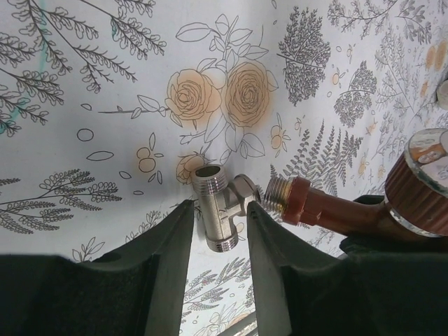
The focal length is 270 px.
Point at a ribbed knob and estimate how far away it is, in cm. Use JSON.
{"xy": [417, 178], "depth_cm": 9.8}
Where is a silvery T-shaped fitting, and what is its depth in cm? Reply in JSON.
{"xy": [225, 199], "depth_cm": 15.6}
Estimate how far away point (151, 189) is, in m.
0.141
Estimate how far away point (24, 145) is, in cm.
10.2
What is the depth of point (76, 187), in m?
0.118
